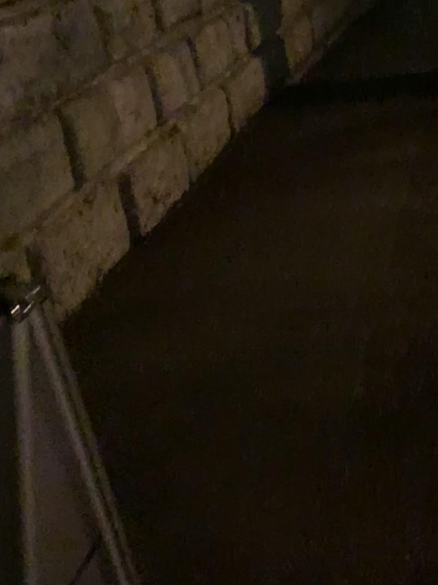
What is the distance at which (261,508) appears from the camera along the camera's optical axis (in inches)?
99.0

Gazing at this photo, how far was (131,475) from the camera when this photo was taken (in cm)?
273

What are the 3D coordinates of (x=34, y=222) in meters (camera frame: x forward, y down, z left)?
(3.68, -0.29, 0.76)

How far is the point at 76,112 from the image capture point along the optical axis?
13.6 feet

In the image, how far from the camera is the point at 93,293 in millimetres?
4119

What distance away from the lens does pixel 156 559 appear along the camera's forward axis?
235 centimetres

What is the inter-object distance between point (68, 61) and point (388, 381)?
212cm

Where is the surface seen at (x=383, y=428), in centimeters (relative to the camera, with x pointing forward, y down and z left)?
(284, 42, -51)

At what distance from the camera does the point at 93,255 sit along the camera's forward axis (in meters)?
4.23

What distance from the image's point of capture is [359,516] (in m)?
2.45

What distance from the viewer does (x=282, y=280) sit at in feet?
13.3

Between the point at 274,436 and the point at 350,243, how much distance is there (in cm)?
173

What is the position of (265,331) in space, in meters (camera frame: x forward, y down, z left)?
(3.59, 0.15, -0.19)

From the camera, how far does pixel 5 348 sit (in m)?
1.02
